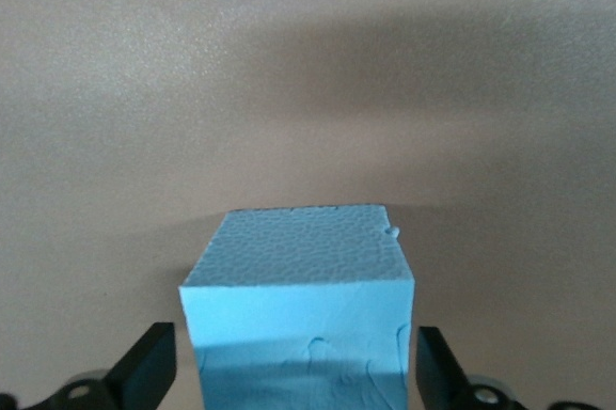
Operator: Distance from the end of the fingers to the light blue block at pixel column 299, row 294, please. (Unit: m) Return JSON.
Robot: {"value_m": 0.08}
